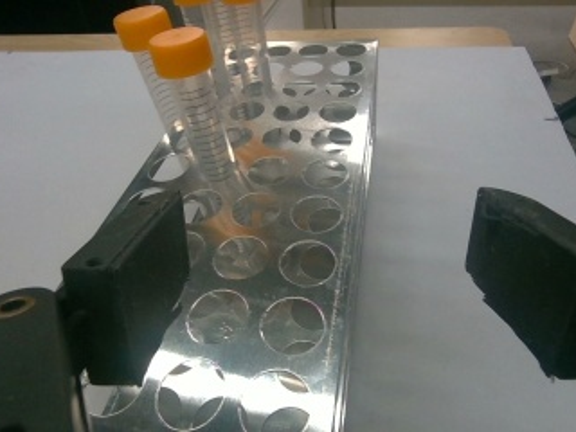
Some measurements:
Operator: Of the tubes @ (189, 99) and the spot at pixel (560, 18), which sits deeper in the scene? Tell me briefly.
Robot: That would be the spot at pixel (560, 18).
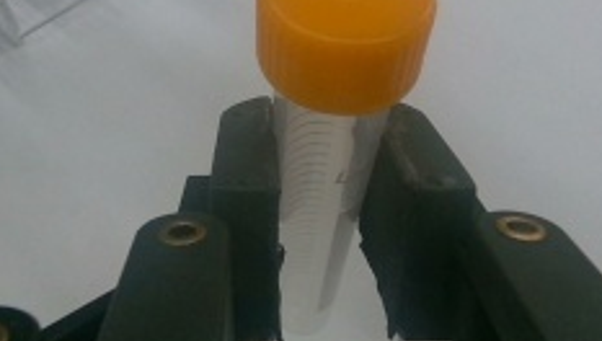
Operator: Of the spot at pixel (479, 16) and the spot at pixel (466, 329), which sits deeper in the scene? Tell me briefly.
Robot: That would be the spot at pixel (479, 16).
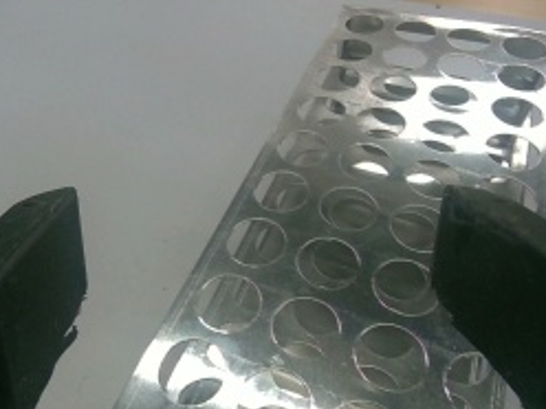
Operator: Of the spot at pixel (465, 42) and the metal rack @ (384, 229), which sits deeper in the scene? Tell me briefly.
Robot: That would be the spot at pixel (465, 42).
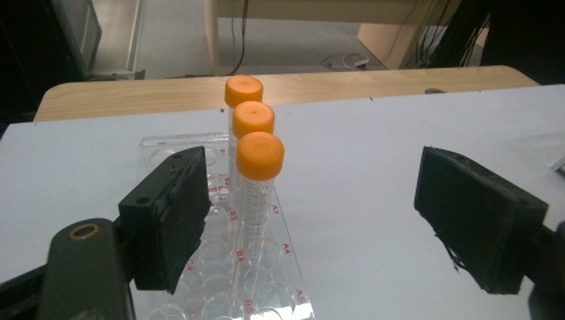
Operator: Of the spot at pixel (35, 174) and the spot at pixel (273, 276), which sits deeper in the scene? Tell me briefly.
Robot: That would be the spot at pixel (35, 174).
